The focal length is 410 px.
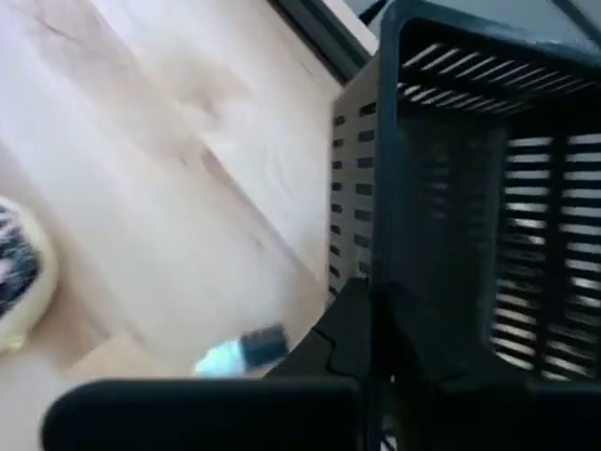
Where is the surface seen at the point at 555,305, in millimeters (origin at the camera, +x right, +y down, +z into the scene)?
(102, 32, 153)

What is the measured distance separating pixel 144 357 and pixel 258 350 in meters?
0.061

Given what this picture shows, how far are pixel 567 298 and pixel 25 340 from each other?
0.822 feet

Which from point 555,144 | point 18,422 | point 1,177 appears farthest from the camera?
point 1,177

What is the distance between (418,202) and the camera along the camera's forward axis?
165mm

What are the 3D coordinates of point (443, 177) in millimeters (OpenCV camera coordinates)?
(60, -20, 166)

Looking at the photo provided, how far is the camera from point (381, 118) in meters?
0.096

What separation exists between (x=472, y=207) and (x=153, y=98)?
0.196 meters

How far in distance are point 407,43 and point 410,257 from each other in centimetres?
8.6

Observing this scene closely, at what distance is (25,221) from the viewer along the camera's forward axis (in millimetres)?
207

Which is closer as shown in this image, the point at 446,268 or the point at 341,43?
the point at 446,268

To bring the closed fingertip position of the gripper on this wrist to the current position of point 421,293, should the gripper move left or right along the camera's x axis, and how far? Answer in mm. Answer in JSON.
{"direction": "right", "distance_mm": 31}

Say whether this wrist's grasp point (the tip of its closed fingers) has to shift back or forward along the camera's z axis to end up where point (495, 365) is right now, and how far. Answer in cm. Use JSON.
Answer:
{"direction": "back", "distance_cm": 4.7}

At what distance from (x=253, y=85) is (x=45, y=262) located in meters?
0.152

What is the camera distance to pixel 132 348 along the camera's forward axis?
217 mm

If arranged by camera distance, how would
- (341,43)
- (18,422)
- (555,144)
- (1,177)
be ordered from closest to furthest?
(555,144) < (18,422) < (1,177) < (341,43)

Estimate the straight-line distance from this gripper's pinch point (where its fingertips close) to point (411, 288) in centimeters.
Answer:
6.6

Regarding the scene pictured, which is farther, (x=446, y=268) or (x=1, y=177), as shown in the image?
(x=1, y=177)

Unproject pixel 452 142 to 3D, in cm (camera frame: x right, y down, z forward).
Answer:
(6.4, -3.5, 16.6)

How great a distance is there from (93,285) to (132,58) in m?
0.140

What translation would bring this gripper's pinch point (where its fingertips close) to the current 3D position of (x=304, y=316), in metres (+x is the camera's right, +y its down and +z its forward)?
(-0.017, 0.032, 0.121)

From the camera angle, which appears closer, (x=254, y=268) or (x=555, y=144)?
(x=555, y=144)

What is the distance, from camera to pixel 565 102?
146 mm

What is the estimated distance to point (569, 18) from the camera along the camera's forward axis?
146.7 centimetres

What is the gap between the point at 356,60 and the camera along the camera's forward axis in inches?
10.17

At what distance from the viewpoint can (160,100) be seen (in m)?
0.255

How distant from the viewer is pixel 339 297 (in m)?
0.092
